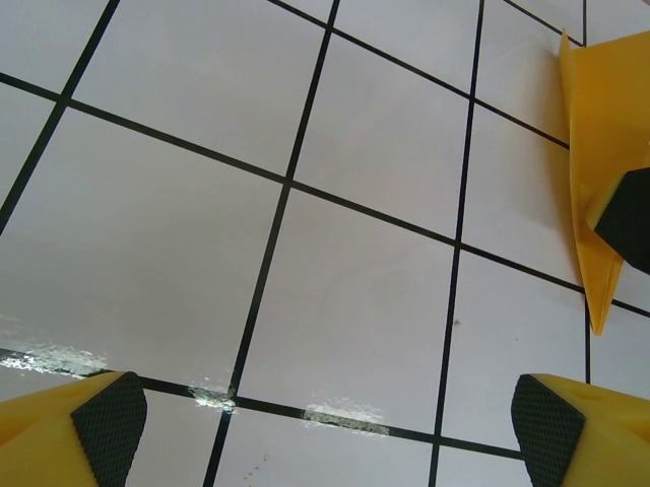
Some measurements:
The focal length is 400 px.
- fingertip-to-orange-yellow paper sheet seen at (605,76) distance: 12.8 inches
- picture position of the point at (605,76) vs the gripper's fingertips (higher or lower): higher
